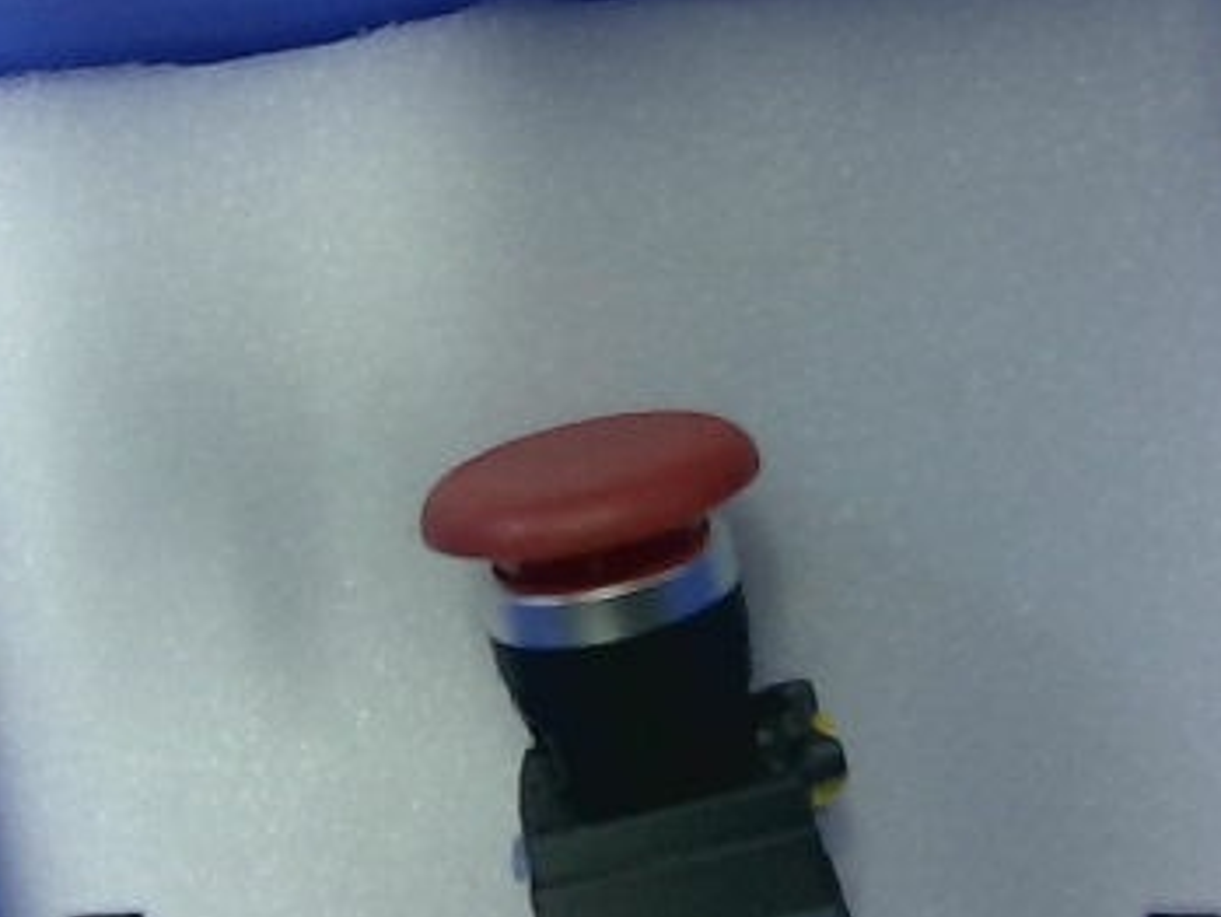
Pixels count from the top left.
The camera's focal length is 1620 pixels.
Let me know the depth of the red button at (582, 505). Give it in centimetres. 16.7
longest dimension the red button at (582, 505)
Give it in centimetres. 3.6
